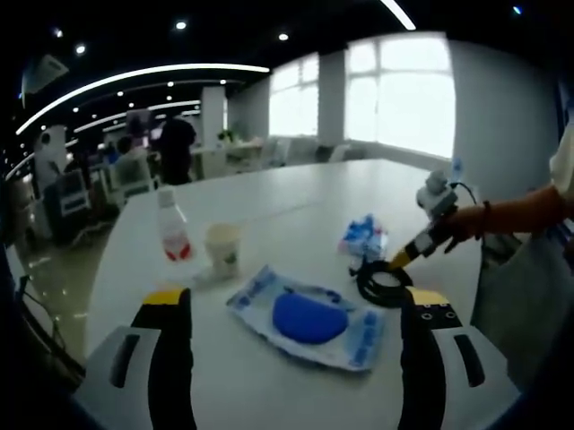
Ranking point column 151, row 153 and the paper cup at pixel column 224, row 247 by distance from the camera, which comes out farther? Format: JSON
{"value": "point column 151, row 153"}

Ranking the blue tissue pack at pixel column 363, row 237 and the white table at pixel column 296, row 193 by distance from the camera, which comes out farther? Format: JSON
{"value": "white table"}

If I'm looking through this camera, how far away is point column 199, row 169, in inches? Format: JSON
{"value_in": 110.8}

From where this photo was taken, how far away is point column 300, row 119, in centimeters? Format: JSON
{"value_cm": 357.9}

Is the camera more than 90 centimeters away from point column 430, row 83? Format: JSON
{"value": true}

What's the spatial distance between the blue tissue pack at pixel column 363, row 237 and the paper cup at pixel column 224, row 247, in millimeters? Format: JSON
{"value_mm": 290}

